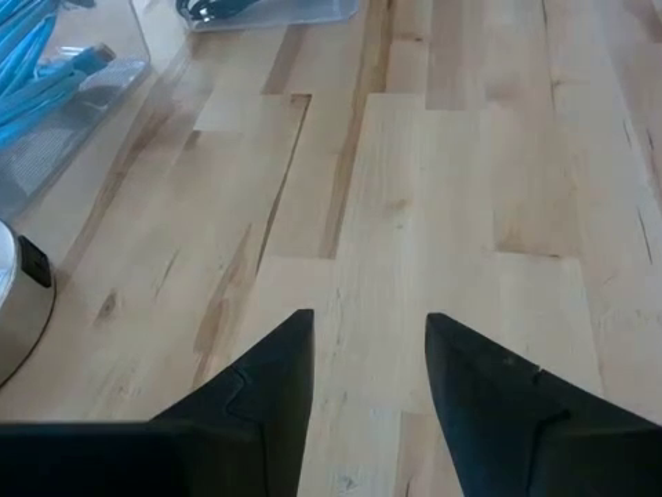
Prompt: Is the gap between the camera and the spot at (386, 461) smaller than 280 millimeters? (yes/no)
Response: yes

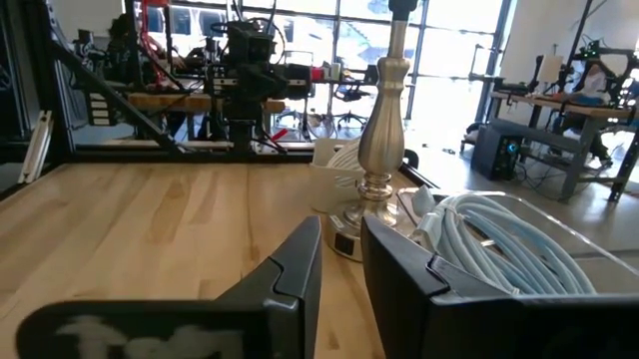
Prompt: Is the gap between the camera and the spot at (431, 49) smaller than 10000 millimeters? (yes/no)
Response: yes

